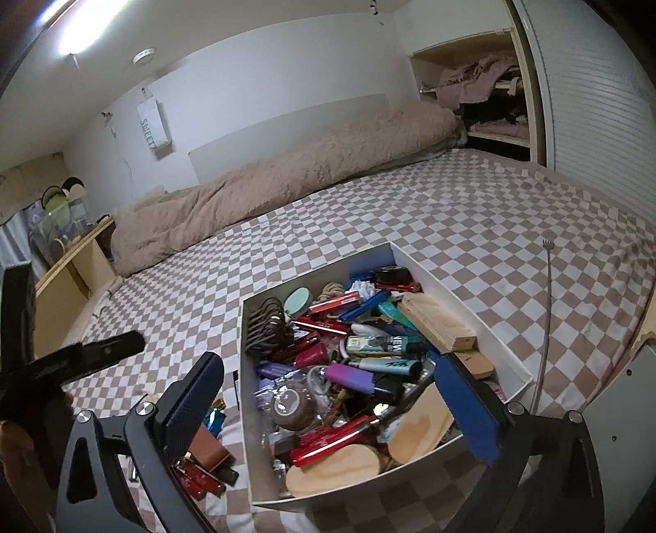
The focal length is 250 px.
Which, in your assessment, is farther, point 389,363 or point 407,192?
point 407,192

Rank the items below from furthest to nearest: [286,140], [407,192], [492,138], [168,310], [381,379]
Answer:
[286,140]
[492,138]
[407,192]
[168,310]
[381,379]

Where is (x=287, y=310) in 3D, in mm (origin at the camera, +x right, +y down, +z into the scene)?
(-66, 43, 379)

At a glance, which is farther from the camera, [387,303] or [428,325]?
[387,303]

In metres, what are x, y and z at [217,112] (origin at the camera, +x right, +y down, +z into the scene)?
(-0.589, -0.883, 1.002)

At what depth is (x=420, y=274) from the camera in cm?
33.7

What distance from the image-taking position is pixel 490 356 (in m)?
0.220

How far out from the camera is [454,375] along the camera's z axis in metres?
0.089

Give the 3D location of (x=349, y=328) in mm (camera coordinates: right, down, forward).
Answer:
(24, 58, 317)

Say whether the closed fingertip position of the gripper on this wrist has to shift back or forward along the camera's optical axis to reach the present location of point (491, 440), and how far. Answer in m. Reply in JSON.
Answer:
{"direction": "back", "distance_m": 0.074}

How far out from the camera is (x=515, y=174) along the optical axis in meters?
0.690

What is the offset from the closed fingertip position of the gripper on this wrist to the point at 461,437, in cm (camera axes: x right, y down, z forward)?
(9.9, 8.2, 1.8)

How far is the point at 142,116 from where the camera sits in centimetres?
79.2

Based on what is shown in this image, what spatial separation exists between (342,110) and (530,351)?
139.2 cm

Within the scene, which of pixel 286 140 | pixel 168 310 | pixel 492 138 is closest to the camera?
pixel 168 310

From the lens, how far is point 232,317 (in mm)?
543

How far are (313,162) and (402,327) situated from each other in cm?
91.6

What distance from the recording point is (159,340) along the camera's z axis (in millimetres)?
557

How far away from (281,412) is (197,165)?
4.433ft

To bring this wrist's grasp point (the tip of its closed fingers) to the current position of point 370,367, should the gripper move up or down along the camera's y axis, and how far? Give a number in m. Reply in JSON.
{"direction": "down", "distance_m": 0.050}

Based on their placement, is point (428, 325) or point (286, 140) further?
point (286, 140)

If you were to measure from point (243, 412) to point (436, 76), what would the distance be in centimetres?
179.4

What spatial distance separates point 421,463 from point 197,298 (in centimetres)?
68.8

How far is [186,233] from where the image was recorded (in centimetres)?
100.8

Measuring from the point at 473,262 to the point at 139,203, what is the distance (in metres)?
1.434

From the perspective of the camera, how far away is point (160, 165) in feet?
3.441

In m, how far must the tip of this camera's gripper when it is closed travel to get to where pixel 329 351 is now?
0.175
